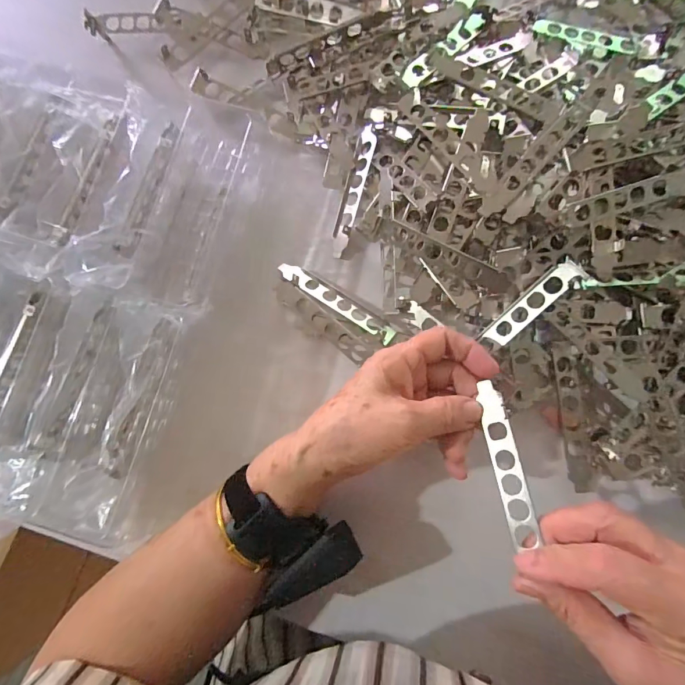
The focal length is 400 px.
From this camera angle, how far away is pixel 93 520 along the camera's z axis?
0.27m

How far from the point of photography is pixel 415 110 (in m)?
0.35

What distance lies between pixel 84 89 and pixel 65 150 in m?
0.06

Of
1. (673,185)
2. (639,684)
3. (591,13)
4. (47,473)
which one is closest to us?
(639,684)

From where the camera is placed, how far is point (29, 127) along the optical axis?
0.33 meters

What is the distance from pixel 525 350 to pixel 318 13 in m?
0.36

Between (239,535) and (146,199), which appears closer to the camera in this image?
(239,535)

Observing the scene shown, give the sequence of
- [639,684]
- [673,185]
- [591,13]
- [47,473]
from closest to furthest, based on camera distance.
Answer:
[639,684] < [47,473] < [673,185] < [591,13]

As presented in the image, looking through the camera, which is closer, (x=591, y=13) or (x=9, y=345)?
(x=9, y=345)

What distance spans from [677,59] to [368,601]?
20.99 inches

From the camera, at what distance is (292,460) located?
265mm

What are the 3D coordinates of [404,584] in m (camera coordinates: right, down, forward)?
(0.050, 0.195, 0.325)

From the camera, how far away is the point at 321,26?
0.38m

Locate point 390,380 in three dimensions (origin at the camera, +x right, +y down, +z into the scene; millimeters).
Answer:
(32, 25, 272)

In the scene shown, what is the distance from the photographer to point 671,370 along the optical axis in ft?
1.02

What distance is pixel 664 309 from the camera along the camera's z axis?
0.32 m

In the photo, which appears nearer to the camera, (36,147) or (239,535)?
(239,535)

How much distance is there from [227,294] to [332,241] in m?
0.10

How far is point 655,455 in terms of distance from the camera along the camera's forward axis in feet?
1.03

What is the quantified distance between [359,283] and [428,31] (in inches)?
9.07

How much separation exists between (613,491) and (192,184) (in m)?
0.43

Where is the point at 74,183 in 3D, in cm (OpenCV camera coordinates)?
(-21.5, -12.8, 32.3)

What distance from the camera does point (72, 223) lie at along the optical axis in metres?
0.33
